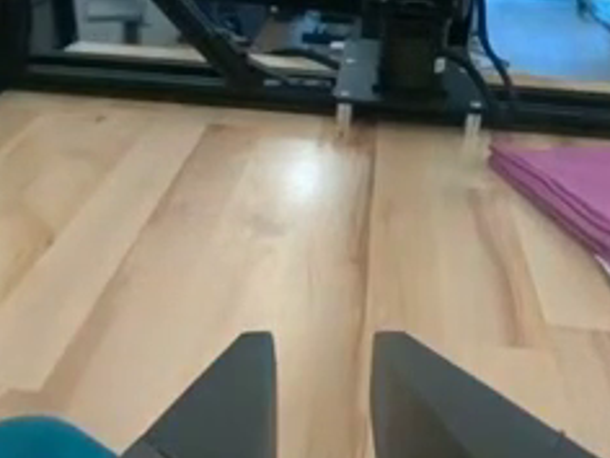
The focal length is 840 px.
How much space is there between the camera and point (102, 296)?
0.436 metres

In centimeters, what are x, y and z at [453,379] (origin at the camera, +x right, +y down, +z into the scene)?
(1.6, 1.6, 9.1)

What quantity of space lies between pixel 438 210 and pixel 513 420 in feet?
1.600

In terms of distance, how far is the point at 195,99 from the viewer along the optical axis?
731 millimetres

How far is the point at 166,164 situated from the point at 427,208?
0.190 metres

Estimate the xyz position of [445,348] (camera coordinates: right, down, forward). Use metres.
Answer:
(0.068, 0.058, 0.416)

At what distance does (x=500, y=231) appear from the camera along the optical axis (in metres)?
0.539

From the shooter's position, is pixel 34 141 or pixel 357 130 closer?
pixel 34 141

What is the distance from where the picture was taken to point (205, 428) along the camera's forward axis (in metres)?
0.077

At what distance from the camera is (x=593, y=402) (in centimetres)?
38.3

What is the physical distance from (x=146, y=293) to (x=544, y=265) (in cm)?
23.1

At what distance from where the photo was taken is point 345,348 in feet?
1.344

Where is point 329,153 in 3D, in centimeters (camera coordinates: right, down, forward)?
(1.8, -5.8, 64.5)

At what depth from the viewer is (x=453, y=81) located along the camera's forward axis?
729 mm

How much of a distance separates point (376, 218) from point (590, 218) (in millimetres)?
132

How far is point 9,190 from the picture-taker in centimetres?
54.7

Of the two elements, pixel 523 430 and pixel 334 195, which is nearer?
pixel 523 430

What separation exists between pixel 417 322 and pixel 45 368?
185 millimetres

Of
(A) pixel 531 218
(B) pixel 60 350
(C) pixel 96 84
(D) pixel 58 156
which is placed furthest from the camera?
(C) pixel 96 84

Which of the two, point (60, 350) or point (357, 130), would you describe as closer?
point (60, 350)

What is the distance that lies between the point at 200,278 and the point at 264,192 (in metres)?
0.127

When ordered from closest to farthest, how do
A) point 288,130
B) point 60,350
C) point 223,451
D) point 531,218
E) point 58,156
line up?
point 223,451 < point 60,350 < point 531,218 < point 58,156 < point 288,130

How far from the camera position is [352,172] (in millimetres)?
615
